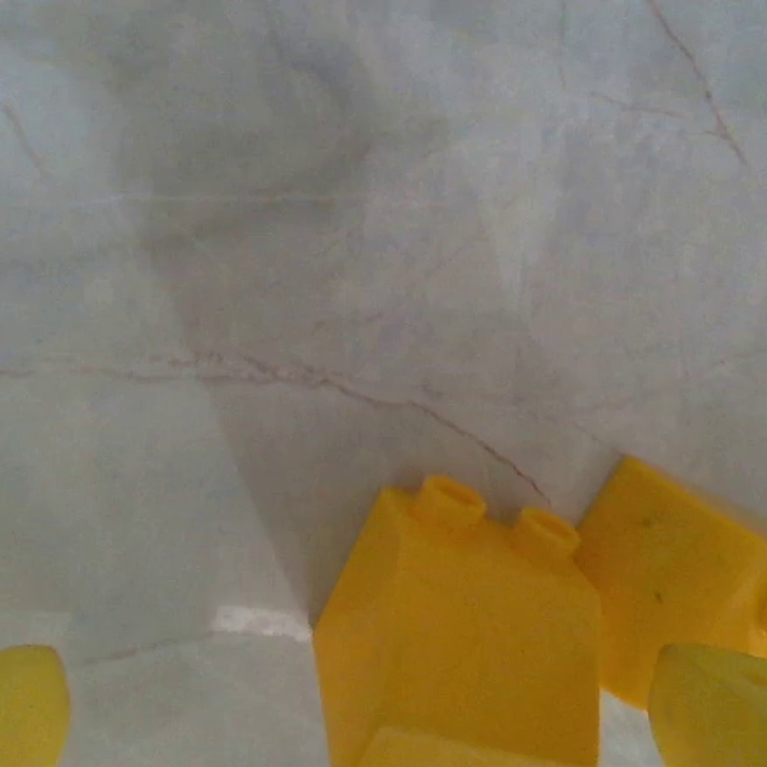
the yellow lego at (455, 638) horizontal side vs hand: right
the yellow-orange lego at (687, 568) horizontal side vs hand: right
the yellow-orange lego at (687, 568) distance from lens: 0.10 meters
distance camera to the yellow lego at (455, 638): 0.09 meters
